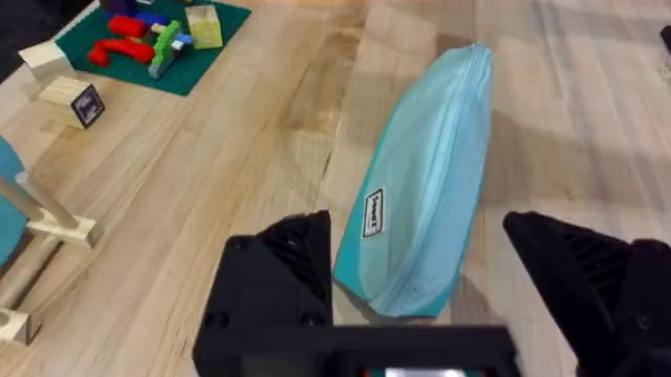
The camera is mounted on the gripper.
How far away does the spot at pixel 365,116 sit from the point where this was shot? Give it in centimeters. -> 36.7
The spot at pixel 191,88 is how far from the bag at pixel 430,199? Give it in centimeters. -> 27.6
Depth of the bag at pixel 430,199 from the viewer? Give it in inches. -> 7.8
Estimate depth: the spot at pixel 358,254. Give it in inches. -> 9.5
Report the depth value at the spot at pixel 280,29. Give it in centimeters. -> 44.0
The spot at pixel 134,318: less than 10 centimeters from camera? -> no
